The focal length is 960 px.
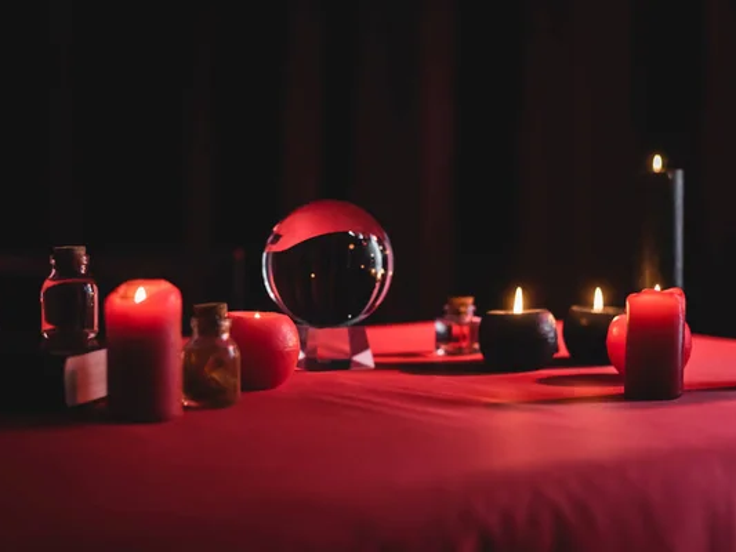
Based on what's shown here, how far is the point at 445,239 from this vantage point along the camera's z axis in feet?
10.4

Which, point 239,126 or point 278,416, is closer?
point 278,416

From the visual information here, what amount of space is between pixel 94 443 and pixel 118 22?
2.62m

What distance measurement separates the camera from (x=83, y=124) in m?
3.07

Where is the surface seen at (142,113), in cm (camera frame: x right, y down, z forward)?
(-74, -53, 314)

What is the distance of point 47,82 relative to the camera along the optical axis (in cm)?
302

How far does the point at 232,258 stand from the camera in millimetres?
1838

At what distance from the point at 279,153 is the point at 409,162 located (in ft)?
1.53

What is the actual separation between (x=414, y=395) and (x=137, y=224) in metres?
2.42

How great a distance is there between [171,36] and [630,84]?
1552mm

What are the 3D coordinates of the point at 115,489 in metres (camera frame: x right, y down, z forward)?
(-0.16, 0.13, 0.60)

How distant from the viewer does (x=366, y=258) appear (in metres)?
1.09

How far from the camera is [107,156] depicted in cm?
311

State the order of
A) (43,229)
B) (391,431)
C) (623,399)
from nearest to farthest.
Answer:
(391,431) < (623,399) < (43,229)

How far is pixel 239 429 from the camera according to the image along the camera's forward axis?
766 mm

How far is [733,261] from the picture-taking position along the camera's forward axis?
2.13 metres

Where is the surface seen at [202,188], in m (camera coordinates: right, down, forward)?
(-0.56, -0.30, 3.25)

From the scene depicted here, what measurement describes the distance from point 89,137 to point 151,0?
50cm

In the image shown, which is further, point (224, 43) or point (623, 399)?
point (224, 43)

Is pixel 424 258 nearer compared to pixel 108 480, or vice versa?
pixel 108 480

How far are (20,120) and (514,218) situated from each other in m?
1.58

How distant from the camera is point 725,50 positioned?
2091 mm

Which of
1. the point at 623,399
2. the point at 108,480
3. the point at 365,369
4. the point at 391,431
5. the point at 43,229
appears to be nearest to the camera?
the point at 108,480
